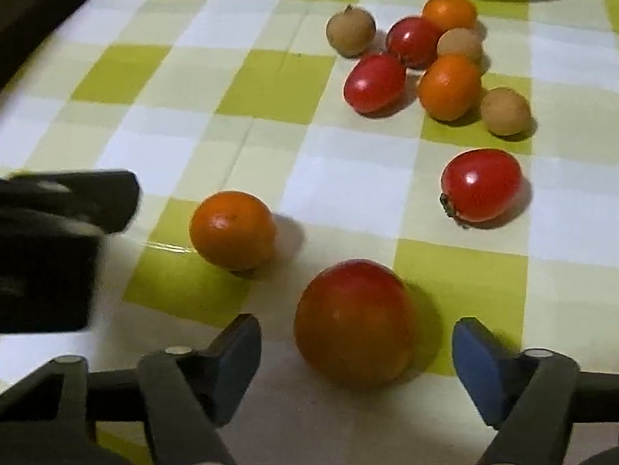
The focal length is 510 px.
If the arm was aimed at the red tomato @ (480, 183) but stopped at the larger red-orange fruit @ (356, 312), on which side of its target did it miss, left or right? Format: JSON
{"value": "left"}
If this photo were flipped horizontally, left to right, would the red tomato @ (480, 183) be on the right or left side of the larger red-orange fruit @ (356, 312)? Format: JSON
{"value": "left"}
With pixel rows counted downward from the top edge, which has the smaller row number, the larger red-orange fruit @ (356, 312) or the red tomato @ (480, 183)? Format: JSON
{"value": "the red tomato"}
